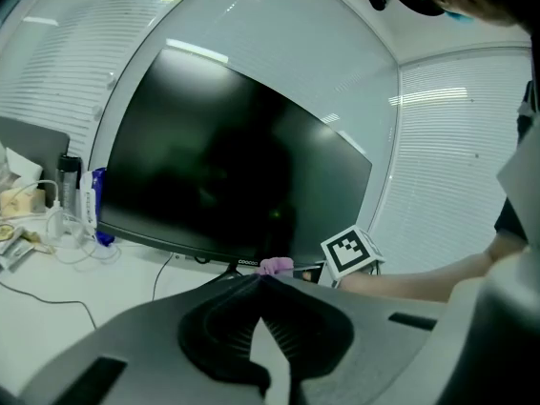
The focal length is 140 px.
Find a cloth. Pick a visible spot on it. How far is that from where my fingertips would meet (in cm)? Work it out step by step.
Where the fingertips would meet: at (272, 273), depth ≈ 11.0 cm
Cloth: at (276, 266), depth ≈ 28.5 cm
Ahead = object depth - fingertip depth = 28.5 - 11.0 = 17.5 cm
Right of the fingertips ≈ 2.0 cm
Down from the fingertips ≈ 6.8 cm
Straight-line distance = √(ahead² + right² + down²) = √(17.5² + 2.0² + 6.8²) = 18.9 cm
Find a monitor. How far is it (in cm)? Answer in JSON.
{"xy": [234, 174], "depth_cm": 25.5}
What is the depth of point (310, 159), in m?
0.304
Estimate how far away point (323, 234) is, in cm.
36.4
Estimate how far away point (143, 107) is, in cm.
17.3
